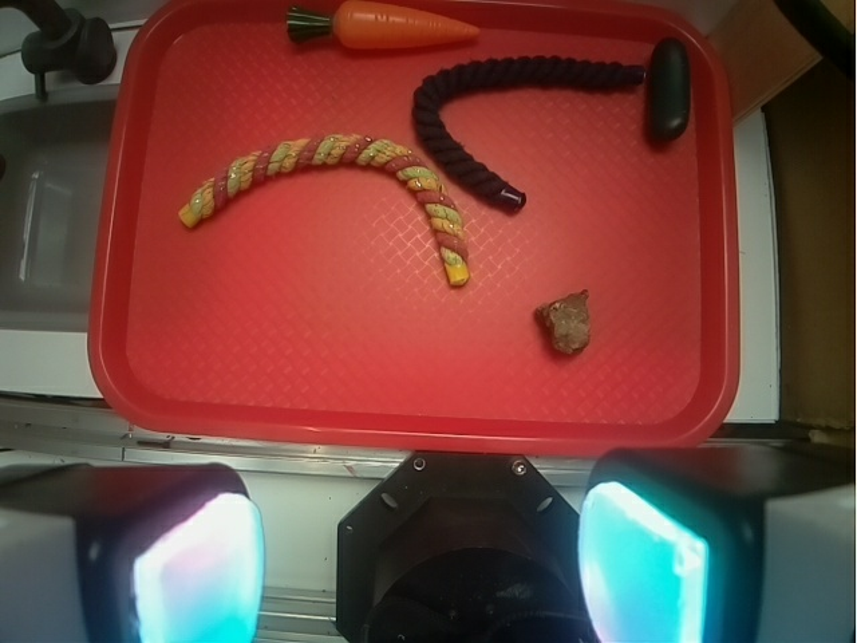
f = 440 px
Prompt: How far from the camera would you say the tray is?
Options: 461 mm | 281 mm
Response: 281 mm

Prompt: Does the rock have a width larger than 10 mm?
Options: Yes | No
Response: Yes

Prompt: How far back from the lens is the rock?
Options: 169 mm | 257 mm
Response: 257 mm

